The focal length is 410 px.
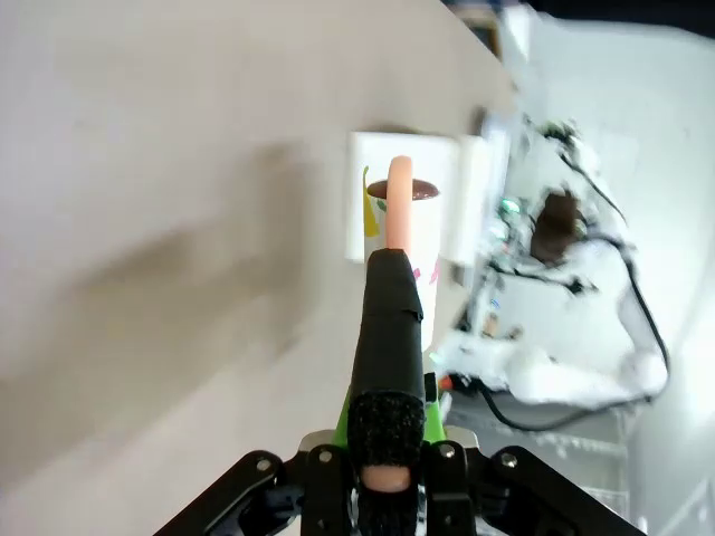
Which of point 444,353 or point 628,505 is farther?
point 628,505

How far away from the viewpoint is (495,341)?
1067mm

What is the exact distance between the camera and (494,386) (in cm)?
104.2

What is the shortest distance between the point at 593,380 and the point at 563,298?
2884mm

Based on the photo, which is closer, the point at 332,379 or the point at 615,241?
the point at 332,379

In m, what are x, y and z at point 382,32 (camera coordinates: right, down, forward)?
(0.019, -0.195, 0.288)

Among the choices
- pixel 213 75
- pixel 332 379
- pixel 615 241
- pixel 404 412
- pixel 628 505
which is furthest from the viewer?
pixel 628 505

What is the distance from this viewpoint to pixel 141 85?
129 mm

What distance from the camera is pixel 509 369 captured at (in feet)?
3.287

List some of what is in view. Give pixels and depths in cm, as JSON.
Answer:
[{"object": "roll", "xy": [466, 201], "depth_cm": 31.9}]

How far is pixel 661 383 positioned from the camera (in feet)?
2.654

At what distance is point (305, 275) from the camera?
0.917 feet

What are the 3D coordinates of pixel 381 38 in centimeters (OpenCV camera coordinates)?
(1.8, -18.9, 28.9)

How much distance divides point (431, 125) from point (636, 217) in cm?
359.6

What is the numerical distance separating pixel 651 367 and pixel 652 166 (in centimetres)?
302.3

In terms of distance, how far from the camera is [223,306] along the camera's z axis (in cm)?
21.0

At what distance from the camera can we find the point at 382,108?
0.323 m

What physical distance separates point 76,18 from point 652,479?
3853 mm
